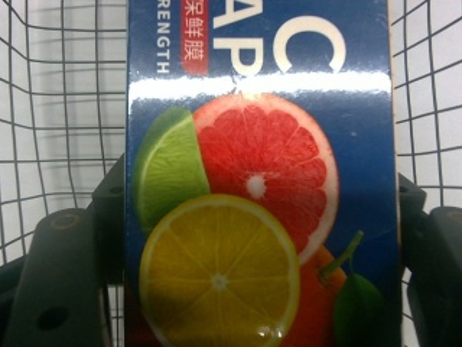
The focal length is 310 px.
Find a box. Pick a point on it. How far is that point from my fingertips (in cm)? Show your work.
Where the fingertips would meet: at (236, 160), depth ≈ 10.8 cm
Box: at (275, 206), depth ≈ 5.7 cm
Ahead = object depth - fingertip depth = 5.7 - 10.8 = -5.1 cm
Right of the fingertips ≈ 0.5 cm
Down from the fingertips ≈ 1.1 cm
Straight-line distance = √(ahead² + right² + down²) = √((-5.1)² + 0.5² + 1.1²) = 5.2 cm
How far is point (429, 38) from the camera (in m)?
0.13
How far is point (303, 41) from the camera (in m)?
0.06
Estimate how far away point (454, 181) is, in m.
0.14
